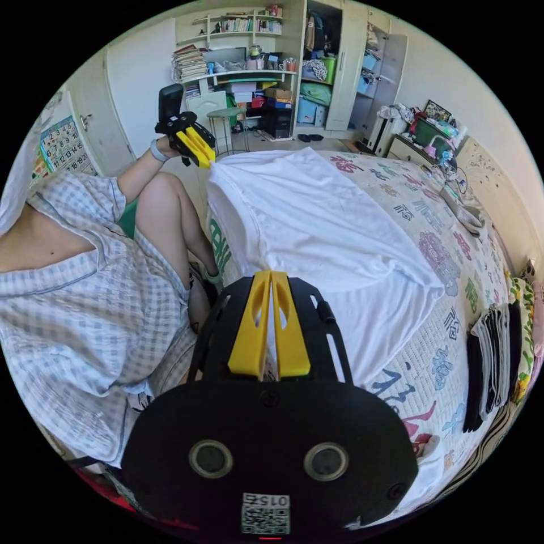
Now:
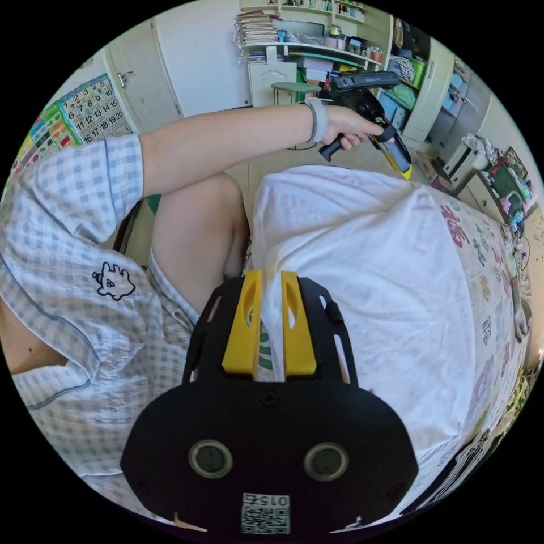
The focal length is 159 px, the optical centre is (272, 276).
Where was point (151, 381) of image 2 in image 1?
[144, 303]
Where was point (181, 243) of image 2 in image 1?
[163, 217]
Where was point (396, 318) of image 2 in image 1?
[285, 202]
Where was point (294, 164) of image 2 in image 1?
hidden
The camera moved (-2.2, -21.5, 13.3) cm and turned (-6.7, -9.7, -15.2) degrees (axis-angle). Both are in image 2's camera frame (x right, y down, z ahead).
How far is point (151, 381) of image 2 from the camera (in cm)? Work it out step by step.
Same point in image 1: (144, 303)
Lens distortion: too large to triangulate
Depth by eye: about 18.2 cm
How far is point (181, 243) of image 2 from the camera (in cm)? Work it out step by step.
Same point in image 1: (163, 217)
Lens distortion: too large to triangulate
Depth by eye: about 24.8 cm
